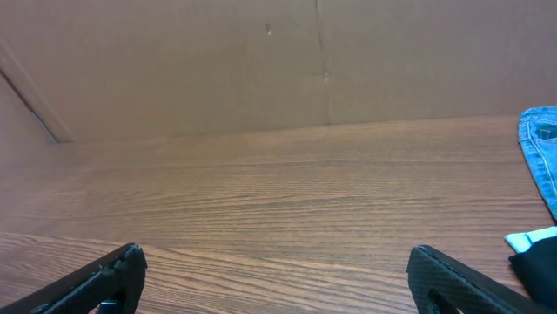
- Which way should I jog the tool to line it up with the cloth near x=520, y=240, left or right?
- Right for the cloth near x=520, y=240.
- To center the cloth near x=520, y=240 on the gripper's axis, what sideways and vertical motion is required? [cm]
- To line the gripper up with the cloth near x=520, y=240 in its own frame, it should move 24.3 cm right and 12.1 cm down.
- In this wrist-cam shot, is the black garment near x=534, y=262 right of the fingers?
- yes
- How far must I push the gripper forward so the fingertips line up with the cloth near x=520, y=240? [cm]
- 14.8 cm in the pointing direction.
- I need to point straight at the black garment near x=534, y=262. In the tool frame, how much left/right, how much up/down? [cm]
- The gripper should go 22.0 cm right and 11.1 cm down.
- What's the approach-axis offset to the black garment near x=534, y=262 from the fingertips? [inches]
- 4.3 in more.
